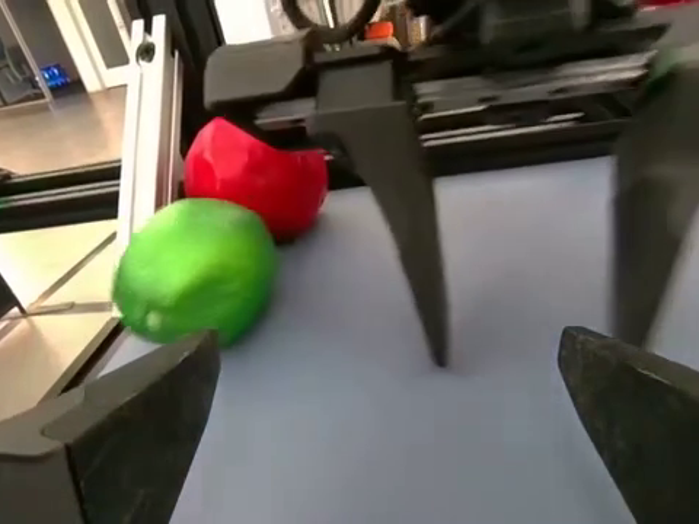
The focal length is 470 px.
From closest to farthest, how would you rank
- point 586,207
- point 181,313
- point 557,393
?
point 557,393, point 181,313, point 586,207

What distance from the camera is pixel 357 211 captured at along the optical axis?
0.246 m

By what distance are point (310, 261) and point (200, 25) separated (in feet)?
0.447

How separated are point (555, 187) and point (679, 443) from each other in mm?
172

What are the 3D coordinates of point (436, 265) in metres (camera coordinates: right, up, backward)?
(0.025, -0.001, -0.137)

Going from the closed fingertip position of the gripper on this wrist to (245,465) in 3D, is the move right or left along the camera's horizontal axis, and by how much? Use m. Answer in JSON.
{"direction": "left", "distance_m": 0.036}

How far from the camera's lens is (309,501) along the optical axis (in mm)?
111

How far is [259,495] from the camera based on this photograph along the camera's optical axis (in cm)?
11.5

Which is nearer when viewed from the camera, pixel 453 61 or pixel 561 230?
pixel 453 61

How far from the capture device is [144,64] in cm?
23.0

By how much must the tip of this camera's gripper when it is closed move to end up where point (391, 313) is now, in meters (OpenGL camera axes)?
(0.006, 0.001, -0.058)

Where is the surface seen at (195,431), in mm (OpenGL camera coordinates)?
(-31, -34, -93)

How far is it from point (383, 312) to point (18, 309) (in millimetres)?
2102

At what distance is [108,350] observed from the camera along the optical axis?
18.5 centimetres

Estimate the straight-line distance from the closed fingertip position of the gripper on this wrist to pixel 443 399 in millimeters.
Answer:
32

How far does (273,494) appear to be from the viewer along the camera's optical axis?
115 mm

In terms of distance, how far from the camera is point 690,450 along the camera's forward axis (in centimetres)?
7.2

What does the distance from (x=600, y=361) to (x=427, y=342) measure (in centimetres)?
5.7

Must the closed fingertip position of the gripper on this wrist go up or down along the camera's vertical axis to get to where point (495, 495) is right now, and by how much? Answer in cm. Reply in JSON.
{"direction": "down", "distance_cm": 3.2}

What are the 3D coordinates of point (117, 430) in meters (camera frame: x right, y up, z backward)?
(-0.033, -0.024, -0.067)

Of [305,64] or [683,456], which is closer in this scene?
[683,456]

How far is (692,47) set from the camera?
109mm

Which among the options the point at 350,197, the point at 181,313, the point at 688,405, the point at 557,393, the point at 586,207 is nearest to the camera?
the point at 688,405

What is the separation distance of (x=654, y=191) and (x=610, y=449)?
0.065m

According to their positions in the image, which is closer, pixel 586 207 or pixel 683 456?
pixel 683 456

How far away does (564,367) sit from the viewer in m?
0.107

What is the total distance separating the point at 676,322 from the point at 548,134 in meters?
0.138
